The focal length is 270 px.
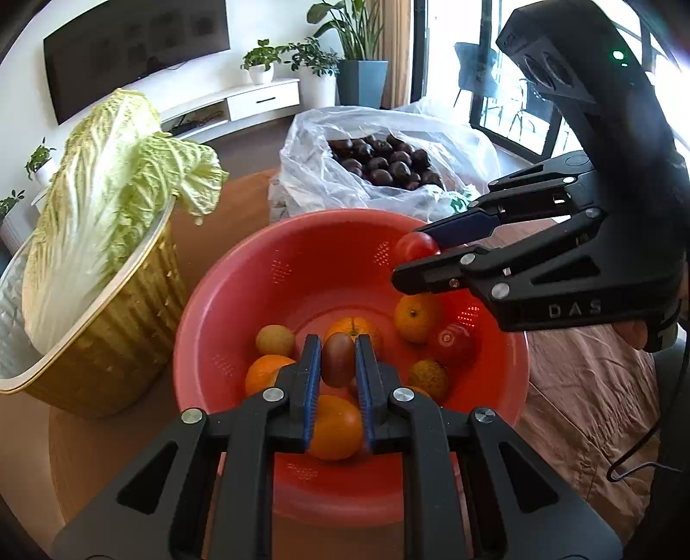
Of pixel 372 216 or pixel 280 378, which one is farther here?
pixel 372 216

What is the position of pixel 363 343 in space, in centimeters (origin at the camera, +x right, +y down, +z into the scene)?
(1.1, 2.9, 11.2)

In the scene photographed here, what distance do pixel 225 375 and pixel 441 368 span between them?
12.7cm

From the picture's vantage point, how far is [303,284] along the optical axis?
0.199m

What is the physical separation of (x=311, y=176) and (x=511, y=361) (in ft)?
0.648

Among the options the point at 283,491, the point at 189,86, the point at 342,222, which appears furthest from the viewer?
the point at 189,86

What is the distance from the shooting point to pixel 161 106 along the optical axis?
1275mm

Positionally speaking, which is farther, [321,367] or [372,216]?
[372,216]

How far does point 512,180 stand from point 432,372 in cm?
12.9

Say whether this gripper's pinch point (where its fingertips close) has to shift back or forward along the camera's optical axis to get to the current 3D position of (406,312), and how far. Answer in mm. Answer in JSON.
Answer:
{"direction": "forward", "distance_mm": 39}

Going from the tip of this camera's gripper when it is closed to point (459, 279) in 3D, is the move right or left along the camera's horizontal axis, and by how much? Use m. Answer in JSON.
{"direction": "right", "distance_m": 0.055}

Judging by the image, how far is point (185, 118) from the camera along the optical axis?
1425 mm

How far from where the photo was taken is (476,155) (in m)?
0.279

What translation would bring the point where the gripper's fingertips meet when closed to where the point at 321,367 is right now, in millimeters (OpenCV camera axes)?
(-6, 6, -16)

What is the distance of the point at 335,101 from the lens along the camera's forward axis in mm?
1926

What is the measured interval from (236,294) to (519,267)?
0.155 metres

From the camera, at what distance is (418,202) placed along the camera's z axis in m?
0.191

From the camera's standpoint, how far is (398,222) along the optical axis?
0.186m

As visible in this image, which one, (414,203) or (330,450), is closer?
(330,450)

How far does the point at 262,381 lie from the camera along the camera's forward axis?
131 millimetres

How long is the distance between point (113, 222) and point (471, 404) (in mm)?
232

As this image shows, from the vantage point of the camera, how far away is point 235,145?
1613 millimetres

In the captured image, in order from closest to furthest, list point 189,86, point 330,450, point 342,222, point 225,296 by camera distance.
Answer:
point 330,450
point 225,296
point 342,222
point 189,86

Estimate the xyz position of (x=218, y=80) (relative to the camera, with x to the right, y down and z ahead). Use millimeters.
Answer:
(-865, -1427, 1409)

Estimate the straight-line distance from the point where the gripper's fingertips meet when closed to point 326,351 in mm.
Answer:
14

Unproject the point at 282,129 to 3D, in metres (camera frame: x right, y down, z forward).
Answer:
(-0.413, -1.106, 1.768)

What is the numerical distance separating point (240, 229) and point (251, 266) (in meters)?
0.128
